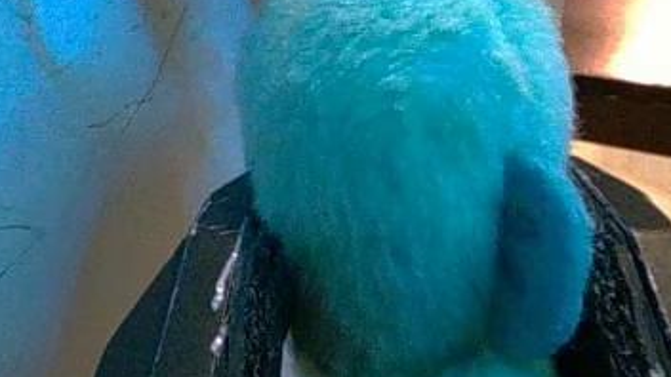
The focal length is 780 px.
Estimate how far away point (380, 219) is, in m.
0.074
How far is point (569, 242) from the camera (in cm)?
6.9
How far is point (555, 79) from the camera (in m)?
0.081
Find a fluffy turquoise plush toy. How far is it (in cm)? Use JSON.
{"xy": [406, 113], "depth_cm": 7.3}
